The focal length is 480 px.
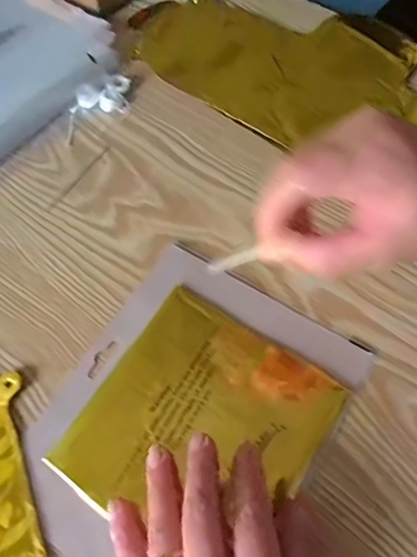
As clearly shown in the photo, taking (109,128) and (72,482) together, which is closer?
(72,482)

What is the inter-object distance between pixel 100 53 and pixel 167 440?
14.23 inches

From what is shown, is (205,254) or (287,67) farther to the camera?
(287,67)

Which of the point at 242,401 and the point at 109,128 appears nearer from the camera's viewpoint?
the point at 242,401

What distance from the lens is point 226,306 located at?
1.124 feet

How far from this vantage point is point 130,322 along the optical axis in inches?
13.69

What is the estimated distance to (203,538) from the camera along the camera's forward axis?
247 mm

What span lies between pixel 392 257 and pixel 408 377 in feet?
0.439

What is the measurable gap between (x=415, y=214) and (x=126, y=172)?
267mm

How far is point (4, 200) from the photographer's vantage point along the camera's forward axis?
405 millimetres

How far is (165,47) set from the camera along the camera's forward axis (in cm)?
46.5

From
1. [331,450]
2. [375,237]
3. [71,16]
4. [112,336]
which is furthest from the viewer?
[71,16]

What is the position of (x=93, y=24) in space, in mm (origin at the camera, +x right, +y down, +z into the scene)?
(-118, -261, 474)

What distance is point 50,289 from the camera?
0.366 metres

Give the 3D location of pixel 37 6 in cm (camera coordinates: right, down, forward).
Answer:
(-18.3, -29.1, 49.3)

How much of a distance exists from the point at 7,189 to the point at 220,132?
0.190 m

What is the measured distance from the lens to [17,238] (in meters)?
0.388

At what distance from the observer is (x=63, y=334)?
34.9 centimetres

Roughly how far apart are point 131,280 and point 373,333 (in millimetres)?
177

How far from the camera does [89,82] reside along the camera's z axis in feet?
1.455

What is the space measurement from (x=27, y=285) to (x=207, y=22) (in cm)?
31.8

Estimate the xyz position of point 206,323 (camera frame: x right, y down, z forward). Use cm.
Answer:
(-0.1, 3.0, 33.5)

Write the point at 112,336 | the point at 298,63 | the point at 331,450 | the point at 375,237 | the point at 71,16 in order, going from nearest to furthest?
the point at 375,237, the point at 331,450, the point at 112,336, the point at 298,63, the point at 71,16
